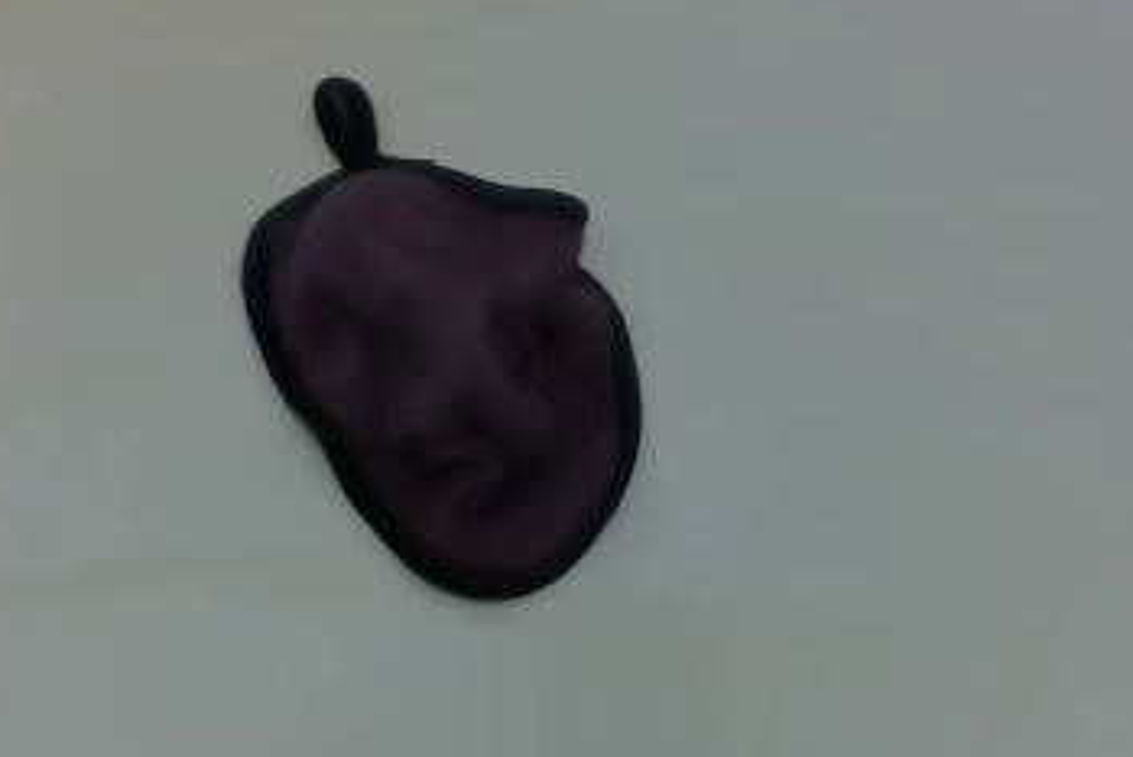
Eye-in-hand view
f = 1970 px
I need the width of the crumpled purple cloth rag at x=452, y=375. (Unit: inches) Roughly is fine.
6
Depth of the plain white matte table at x=998, y=667 from the viewer? (Unit: inches) Roughly is fine.
23
camera to the crumpled purple cloth rag at x=452, y=375 distance pls
(Unit: inches) Roughly is fine.
23
